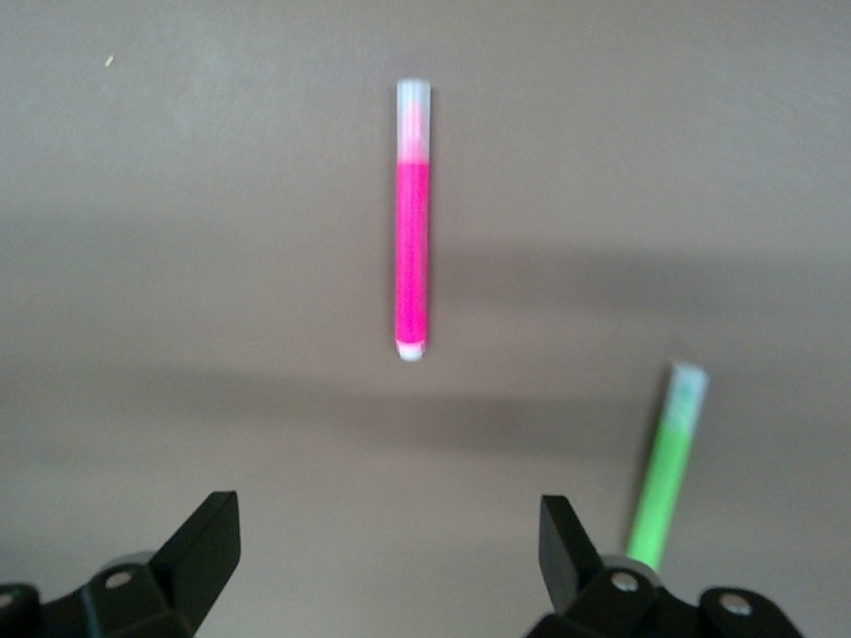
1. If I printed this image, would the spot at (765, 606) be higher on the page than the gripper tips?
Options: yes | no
no
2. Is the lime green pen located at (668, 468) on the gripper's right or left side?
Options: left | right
right
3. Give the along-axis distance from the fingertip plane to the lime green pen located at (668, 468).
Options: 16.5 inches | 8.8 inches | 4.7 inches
4.7 inches
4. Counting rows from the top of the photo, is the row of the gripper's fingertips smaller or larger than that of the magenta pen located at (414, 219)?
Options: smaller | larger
larger
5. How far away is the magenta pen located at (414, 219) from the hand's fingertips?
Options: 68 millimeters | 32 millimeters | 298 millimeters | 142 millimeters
142 millimeters
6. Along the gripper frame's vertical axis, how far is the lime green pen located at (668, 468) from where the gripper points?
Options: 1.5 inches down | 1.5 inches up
1.5 inches down
